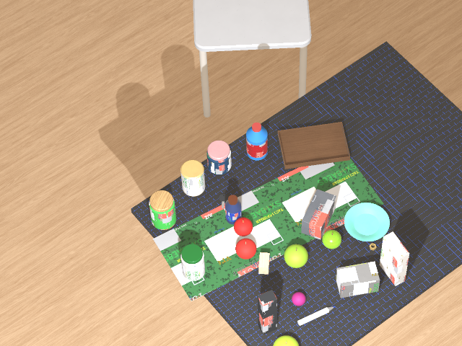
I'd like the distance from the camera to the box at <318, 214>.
14.2 ft
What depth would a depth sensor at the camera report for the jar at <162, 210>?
14.1 ft
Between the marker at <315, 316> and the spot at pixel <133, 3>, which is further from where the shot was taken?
the spot at pixel <133, 3>
